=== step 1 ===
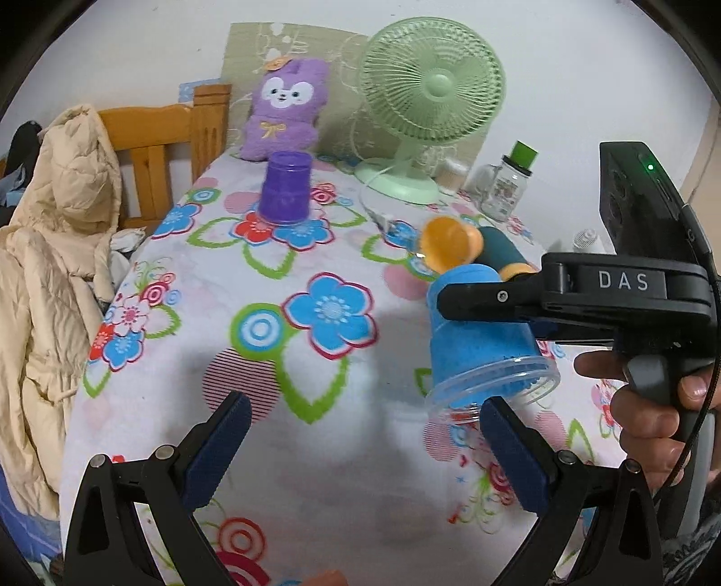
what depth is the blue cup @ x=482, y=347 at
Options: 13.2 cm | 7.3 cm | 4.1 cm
13.2 cm
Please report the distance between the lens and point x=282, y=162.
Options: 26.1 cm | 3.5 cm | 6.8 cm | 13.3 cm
26.1 cm
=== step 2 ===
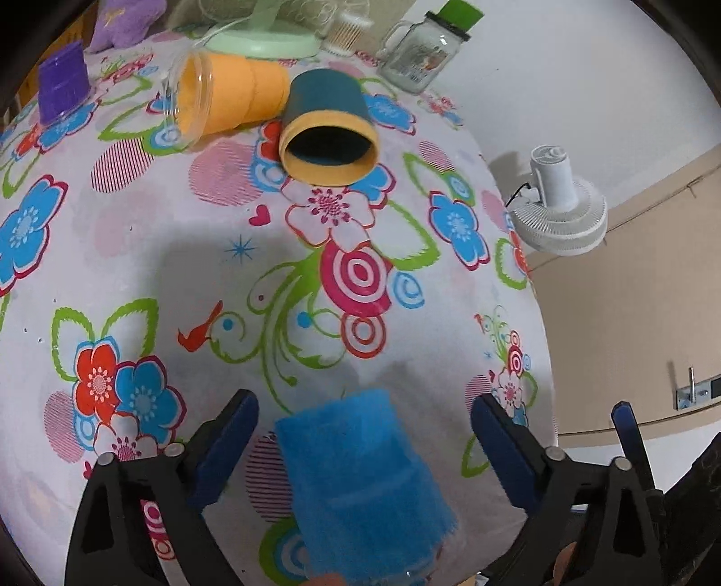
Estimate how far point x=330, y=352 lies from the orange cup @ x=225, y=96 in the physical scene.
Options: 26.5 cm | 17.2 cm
17.2 cm
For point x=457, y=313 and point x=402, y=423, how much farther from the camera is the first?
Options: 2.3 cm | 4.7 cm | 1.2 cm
4.7 cm
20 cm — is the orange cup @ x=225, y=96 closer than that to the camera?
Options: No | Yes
Yes
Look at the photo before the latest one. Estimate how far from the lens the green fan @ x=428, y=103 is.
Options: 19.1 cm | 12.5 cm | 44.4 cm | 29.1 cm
29.1 cm
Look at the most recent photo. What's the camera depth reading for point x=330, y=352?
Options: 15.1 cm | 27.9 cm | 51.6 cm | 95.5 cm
15.1 cm
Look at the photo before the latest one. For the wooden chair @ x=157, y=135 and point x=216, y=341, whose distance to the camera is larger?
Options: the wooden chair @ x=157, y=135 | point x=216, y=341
the wooden chair @ x=157, y=135
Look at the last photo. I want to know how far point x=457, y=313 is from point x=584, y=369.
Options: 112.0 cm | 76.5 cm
112.0 cm
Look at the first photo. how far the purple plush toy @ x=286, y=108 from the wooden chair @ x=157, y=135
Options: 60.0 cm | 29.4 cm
29.4 cm
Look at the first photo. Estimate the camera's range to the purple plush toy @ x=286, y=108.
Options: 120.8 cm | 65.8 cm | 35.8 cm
35.8 cm
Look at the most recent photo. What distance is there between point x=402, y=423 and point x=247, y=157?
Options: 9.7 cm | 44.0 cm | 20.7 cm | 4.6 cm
20.7 cm
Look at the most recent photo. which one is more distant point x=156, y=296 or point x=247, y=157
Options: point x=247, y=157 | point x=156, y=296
point x=247, y=157
